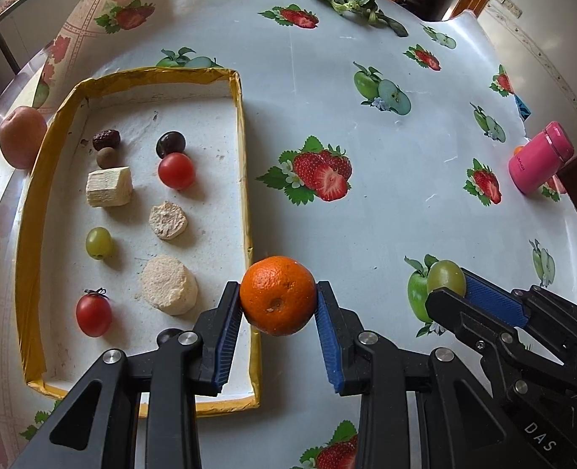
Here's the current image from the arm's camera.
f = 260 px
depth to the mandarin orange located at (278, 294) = 104 mm
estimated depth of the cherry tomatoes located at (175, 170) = 187 mm
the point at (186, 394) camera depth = 56 mm
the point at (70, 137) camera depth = 179 mm
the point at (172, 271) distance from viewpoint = 158 mm
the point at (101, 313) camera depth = 144 mm
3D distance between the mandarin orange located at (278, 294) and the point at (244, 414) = 126 mm
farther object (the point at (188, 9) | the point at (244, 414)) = the point at (188, 9)
